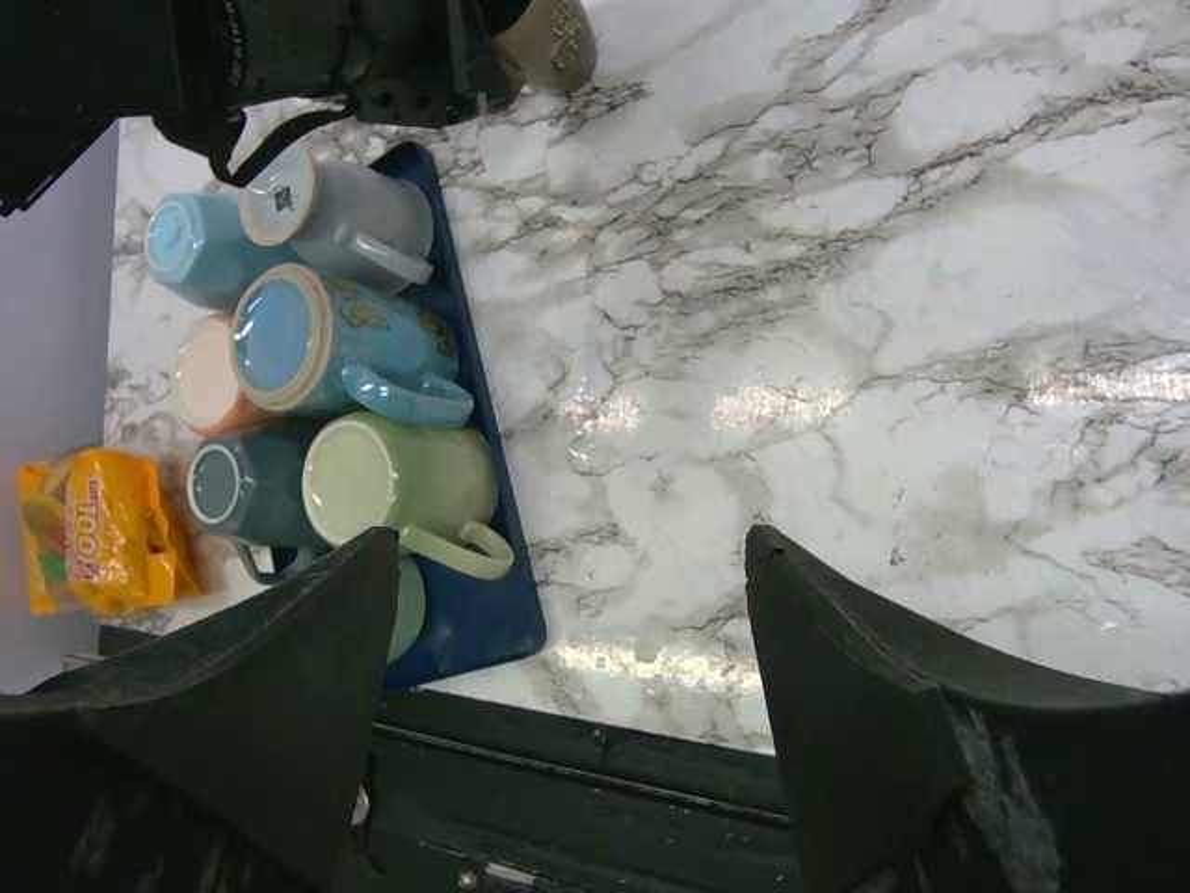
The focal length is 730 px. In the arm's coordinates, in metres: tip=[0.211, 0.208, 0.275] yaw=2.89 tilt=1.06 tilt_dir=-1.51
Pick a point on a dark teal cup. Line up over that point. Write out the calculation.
Dark teal cup: pixel (246, 473)
Where the gripper would land: (828, 533)
Offset right in the picture ~ -0.302 m
Offset up in the picture ~ 0.038 m
Picture right, in the arm's axes = (cos(yaw), sin(yaw)) = (cos(2.89), sin(2.89)) = (-0.969, 0.249)
Picture up, in the arm's axes = (-sin(yaw), cos(yaw)) = (-0.249, -0.969)
Move = offset right * picture right + offset up * picture up = -0.302 * (-0.969, 0.249) + 0.038 * (-0.249, -0.969) = (0.283, -0.112) m
New position = tip + move = (0.211, 0.208) + (0.283, -0.112) = (0.494, 0.096) m
Distance to move = sqrt(0.283**2 + (-0.112)**2) = 0.304 m
Lined up before moving (within 0.02 m)? 0.304 >= 0.02, so no
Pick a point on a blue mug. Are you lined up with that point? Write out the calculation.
Blue mug: pixel (324, 345)
Where the gripper would land: (828, 533)
Offset right in the picture ~ -0.236 m
Offset up in the picture ~ 0.104 m
Picture right, in the arm's axes = (cos(yaw), sin(yaw)) = (cos(2.89), sin(2.89)) = (-0.969, 0.249)
Picture up, in the arm's axes = (-sin(yaw), cos(yaw)) = (-0.249, -0.969)
Move = offset right * picture right + offset up * picture up = -0.236 * (-0.969, 0.249) + 0.104 * (-0.249, -0.969) = (0.203, -0.160) m
New position = tip + move = (0.211, 0.208) + (0.203, -0.160) = (0.414, 0.048) m
Distance to move = sqrt(0.203**2 + (-0.160)**2) = 0.258 m
Lined up (within 0.02 m)? 0.258 >= 0.02, so no
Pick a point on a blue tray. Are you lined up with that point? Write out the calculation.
Blue tray: pixel (480, 624)
Where the gripper would land: (828, 533)
Offset right in the picture ~ -0.219 m
Offset up in the picture ~ -0.056 m
Picture right, in the arm's axes = (cos(yaw), sin(yaw)) = (cos(2.89), sin(2.89)) = (-0.969, 0.249)
Picture up, in the arm's axes = (-sin(yaw), cos(yaw)) = (-0.249, -0.969)
Move = offset right * picture right + offset up * picture up = -0.219 * (-0.969, 0.249) + (-0.056) * (-0.249, -0.969) = (0.226, 0.000) m
New position = tip + move = (0.211, 0.208) + (0.226, 0.000) = (0.437, 0.208) m
Distance to move = sqrt(0.226**2 + 0.000**2) = 0.226 m
Lined up (within 0.02 m)? 0.226 >= 0.02, so no
